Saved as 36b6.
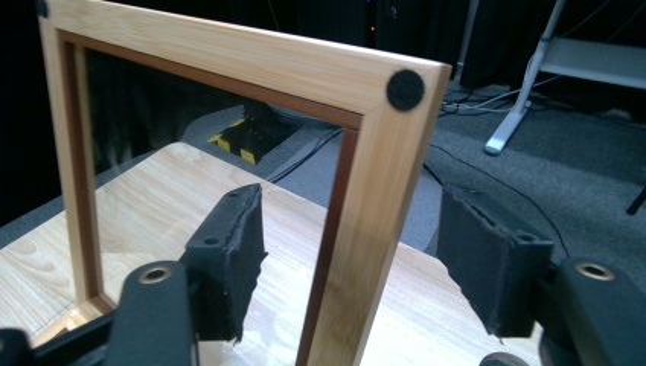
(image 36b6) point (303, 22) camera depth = 137 centimetres
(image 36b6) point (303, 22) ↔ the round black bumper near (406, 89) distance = 143 centimetres
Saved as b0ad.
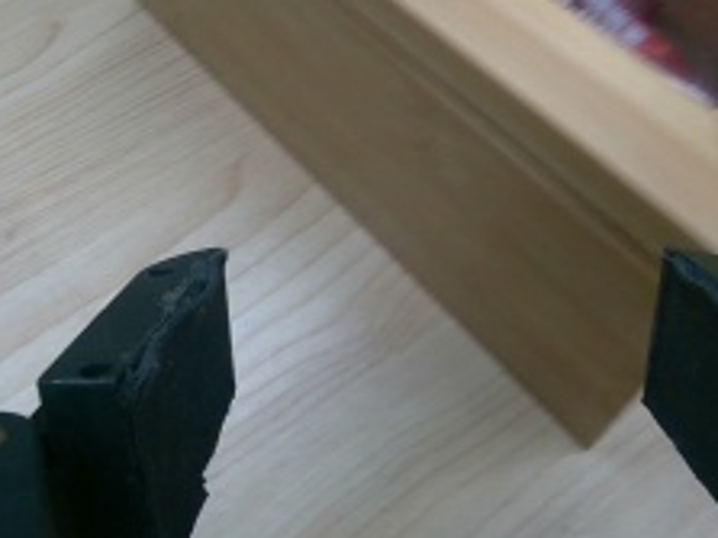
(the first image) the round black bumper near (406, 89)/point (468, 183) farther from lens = Point (468, 183)
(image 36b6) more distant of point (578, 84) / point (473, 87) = Point (473, 87)
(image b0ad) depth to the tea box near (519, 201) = 14 centimetres
